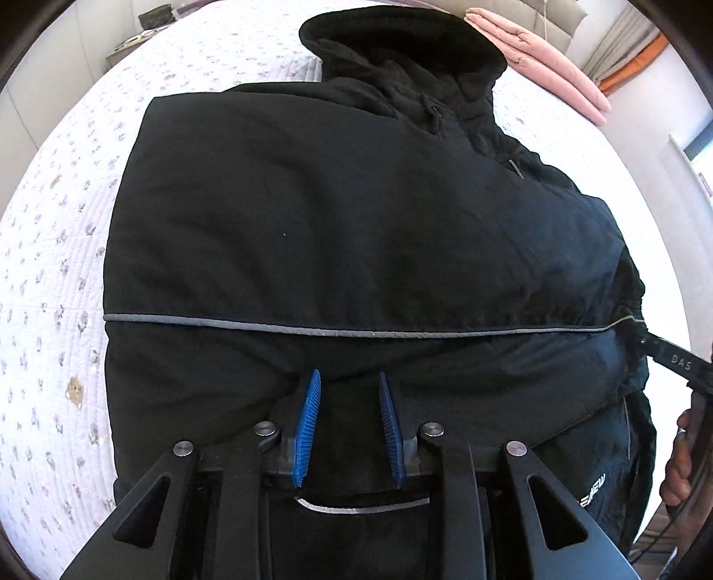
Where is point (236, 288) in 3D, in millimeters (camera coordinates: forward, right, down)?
(117, -53, -6)

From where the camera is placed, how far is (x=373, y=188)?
0.141 m

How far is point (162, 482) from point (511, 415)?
174 mm

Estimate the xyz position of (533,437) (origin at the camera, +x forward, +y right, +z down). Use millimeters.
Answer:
(134, 118, 89)

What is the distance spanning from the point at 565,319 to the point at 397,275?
14.9cm

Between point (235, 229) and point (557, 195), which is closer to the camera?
point (235, 229)

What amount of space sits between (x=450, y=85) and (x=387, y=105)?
13.5cm

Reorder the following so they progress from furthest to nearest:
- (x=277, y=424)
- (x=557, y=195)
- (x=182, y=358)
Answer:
(x=557, y=195) > (x=182, y=358) > (x=277, y=424)

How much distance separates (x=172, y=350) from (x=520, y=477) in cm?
13.9

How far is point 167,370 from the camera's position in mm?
101

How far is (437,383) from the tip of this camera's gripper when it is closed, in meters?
0.045

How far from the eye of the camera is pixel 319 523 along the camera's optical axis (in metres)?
0.102

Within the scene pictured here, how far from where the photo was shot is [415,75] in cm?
23.0

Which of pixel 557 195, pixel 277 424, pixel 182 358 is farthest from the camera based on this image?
pixel 557 195

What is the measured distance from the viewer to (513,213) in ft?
0.555

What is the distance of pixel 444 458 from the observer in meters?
0.062

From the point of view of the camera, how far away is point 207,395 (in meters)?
0.104

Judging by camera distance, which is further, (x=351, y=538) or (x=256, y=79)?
(x=256, y=79)

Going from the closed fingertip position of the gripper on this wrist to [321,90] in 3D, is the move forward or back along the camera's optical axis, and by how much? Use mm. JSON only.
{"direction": "forward", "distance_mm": 43}

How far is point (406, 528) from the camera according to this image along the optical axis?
4.16 inches

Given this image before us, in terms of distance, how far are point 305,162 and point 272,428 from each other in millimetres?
124

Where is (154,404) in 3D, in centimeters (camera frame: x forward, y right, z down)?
(9.5, -9.1, 4.7)

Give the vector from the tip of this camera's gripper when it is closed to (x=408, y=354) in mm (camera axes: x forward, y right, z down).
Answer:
(2, 28, -9)

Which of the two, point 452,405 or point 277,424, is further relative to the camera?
point 452,405

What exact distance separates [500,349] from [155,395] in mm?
187

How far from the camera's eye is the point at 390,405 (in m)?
0.093

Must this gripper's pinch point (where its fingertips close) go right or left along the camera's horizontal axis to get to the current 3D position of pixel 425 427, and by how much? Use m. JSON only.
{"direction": "right", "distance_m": 0.023}
